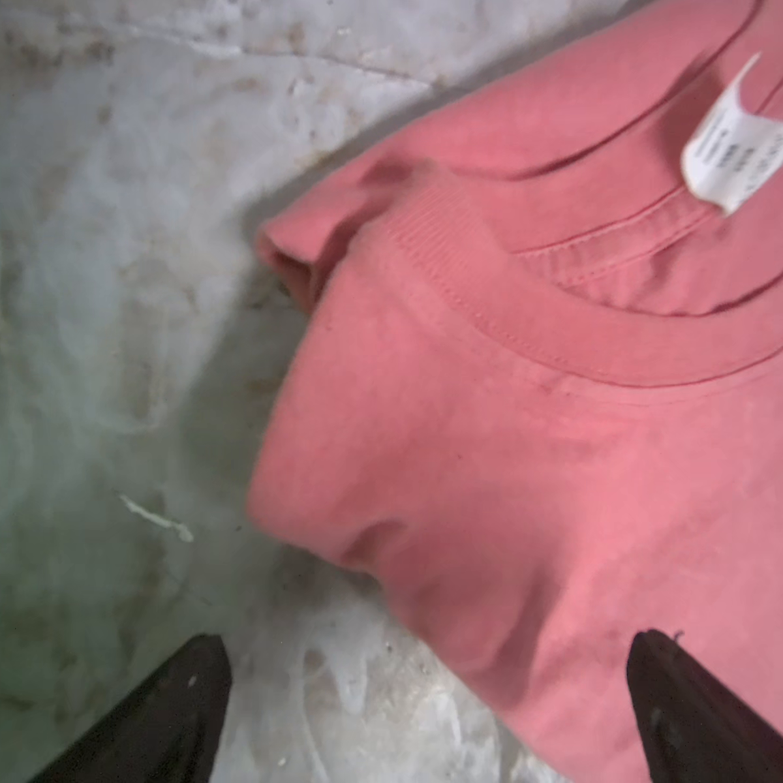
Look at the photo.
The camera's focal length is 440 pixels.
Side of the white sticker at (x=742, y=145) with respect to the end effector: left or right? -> right
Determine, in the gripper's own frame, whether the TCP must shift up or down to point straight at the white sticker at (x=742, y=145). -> up
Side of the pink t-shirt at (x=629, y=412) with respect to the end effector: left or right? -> right
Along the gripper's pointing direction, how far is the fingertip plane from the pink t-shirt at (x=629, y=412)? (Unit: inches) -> 1.7 in
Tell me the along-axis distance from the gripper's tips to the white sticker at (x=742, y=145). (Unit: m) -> 0.068 m
